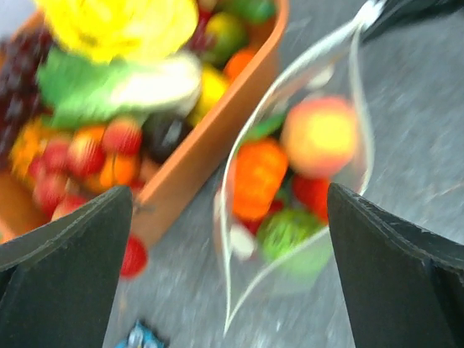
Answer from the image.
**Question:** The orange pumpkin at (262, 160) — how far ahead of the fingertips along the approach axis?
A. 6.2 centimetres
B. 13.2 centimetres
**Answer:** B.

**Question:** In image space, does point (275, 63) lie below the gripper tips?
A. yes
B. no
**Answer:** B.

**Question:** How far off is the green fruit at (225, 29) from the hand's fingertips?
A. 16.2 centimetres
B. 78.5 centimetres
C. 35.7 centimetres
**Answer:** C.

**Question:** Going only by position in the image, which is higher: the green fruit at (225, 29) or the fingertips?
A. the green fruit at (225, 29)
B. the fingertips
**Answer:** A.

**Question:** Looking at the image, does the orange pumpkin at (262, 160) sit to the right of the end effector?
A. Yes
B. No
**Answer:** A.

